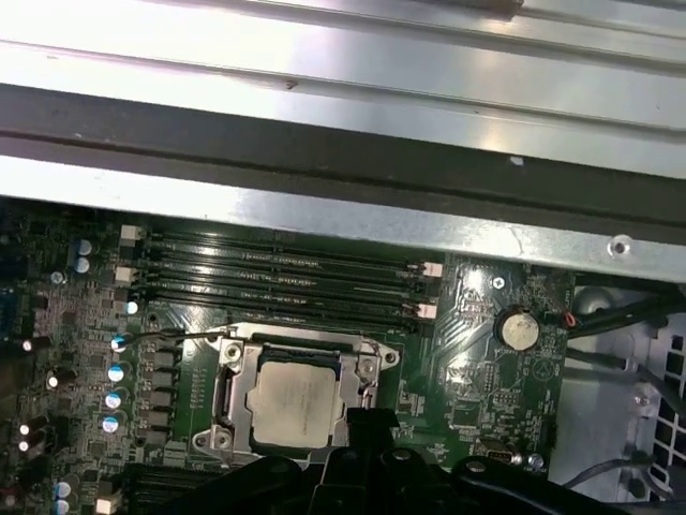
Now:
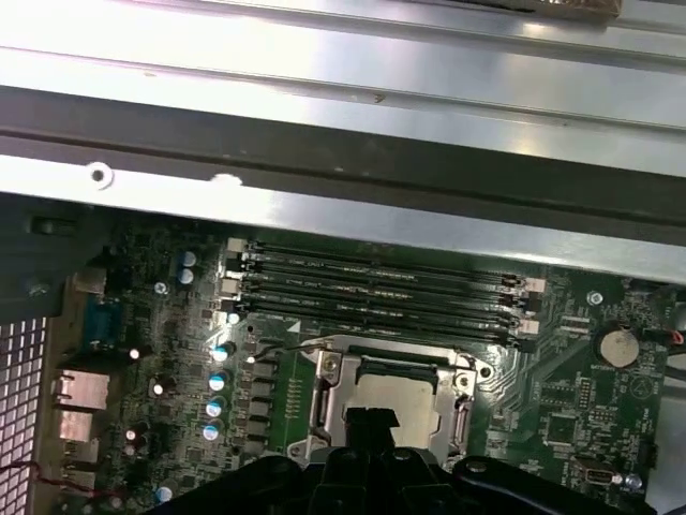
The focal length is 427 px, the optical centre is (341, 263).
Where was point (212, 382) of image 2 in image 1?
[111, 373]
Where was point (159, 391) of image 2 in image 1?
[54, 383]
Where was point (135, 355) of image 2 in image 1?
[27, 347]
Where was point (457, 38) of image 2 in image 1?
[366, 23]
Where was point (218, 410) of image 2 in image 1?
[117, 401]
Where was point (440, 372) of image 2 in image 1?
[343, 359]
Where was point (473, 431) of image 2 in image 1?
hidden
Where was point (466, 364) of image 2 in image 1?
[371, 350]
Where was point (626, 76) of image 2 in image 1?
[532, 65]
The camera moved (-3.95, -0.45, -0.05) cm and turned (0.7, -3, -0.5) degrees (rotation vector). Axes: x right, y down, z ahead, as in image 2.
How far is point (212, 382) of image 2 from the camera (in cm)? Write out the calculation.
Match in image 1: (111, 373)
Lens distortion: small
With the camera's turn undone = (111, 373) rotated by (-0.7, 3, 0.5) degrees = (137, 374)
Parallax in x = 137 - 212 = -75 px
Pixels from centre = 137 - 341 = -204 px
Depth = (focal length * move right - pixels from centre * move ahead) / parallax = (427 * (-3.95) - (-204) * (-0.05)) / (-75) = (-1686.65 - 10.2) / (-75) = -1696.85 / (-75) = 22.6 cm
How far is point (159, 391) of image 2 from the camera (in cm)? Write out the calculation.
Match in image 1: (54, 383)
Lens distortion: small
With the camera's turn undone = (54, 383) rotated by (-0.7, 3, 0.5) degrees = (83, 382)
Parallax in x = 83 - 159 = -76 px
Pixels from centre = 83 - 341 = -258 px
Depth = (focal length * move right - pixels from centre * move ahead) / parallax = (427 * (-3.95) - (-258) * (-0.05)) / (-76) = (-1686.65 - 12.9) / (-76) = -1699.55 / (-76) = 22.4 cm
